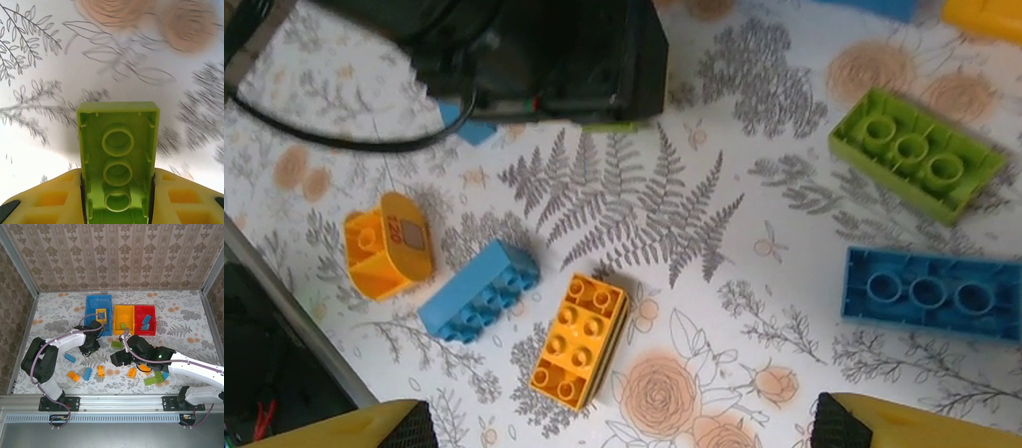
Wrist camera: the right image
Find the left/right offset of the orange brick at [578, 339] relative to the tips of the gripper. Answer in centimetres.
Left 2.0 centimetres
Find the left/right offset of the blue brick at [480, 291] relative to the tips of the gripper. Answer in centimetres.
Left 7.4 centimetres
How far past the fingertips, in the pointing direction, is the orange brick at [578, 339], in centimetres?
14.8 centimetres
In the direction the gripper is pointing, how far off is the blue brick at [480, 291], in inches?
6.9 inches
